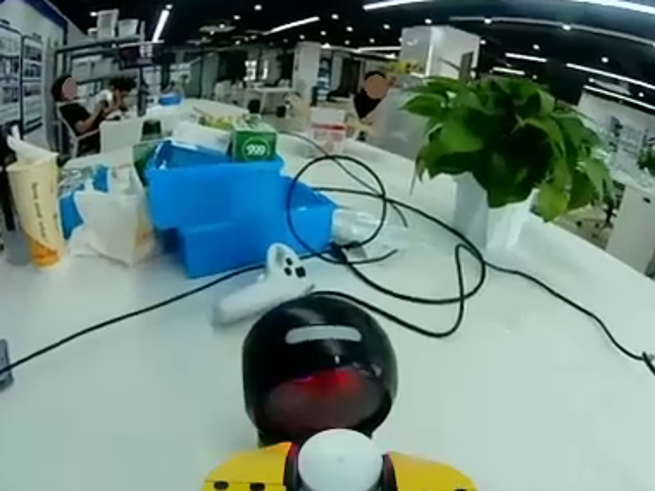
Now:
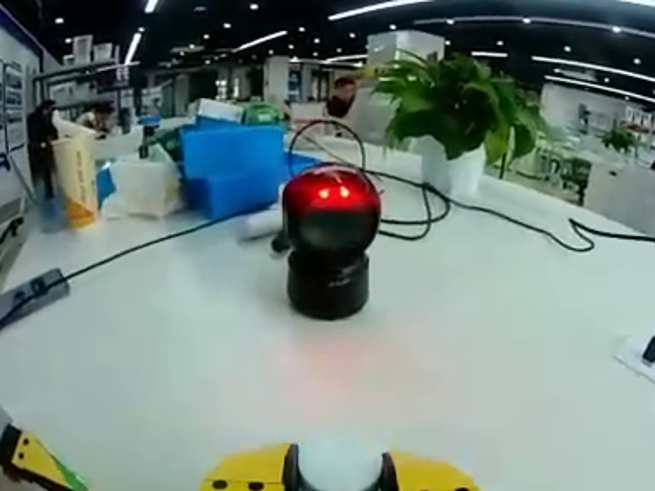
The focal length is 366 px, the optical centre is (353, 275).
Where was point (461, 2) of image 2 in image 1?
[500, 3]
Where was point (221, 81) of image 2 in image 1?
[251, 62]
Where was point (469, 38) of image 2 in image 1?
[505, 40]
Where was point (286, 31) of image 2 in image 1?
[319, 17]
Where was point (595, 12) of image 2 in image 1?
[638, 28]
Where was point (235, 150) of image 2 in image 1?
[215, 194]
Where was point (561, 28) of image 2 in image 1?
[600, 38]
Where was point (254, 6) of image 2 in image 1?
out of view
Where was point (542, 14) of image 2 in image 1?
[583, 23]
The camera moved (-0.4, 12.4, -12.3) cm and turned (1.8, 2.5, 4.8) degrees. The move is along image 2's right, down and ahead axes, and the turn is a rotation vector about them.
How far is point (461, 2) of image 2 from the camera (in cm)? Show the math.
Match in image 1: (500, 3)
Lens distortion: too large to triangulate
Estimated depth ≈ 362.8 cm
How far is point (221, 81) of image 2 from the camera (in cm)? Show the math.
Match in image 1: (251, 62)
Lens distortion: too large to triangulate
Estimated depth ≈ 519.8 cm
